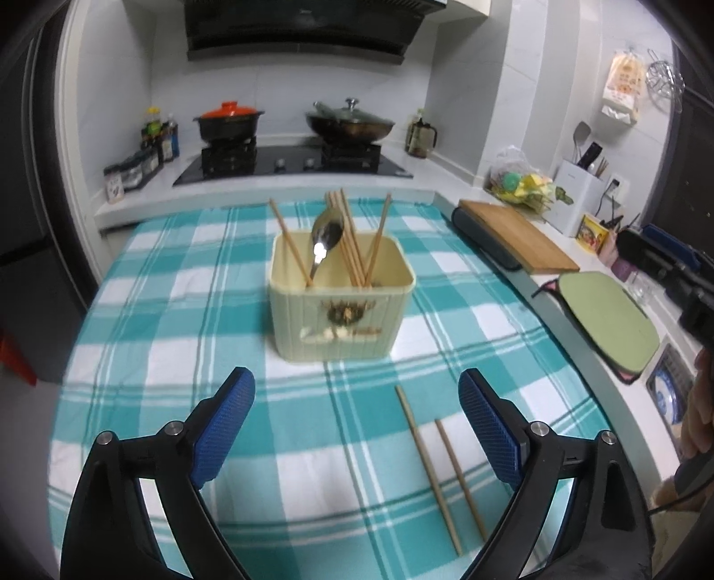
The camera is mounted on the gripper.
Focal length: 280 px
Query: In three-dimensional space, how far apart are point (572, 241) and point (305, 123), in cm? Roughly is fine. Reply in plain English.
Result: From point (572, 241) to point (305, 123) it is 116 centimeters.
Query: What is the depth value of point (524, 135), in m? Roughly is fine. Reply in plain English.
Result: Looking through the camera, point (524, 135) is about 0.77 meters away.
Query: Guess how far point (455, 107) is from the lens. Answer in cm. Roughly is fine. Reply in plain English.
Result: From the viewpoint of this photo, point (455, 107) is 87 centimeters away.
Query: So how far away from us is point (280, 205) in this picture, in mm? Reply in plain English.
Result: The z-distance from the camera to point (280, 205) is 662 millimeters.
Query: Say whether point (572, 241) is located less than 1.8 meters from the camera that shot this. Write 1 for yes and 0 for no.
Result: 1
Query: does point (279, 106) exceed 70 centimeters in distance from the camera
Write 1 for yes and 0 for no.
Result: 1
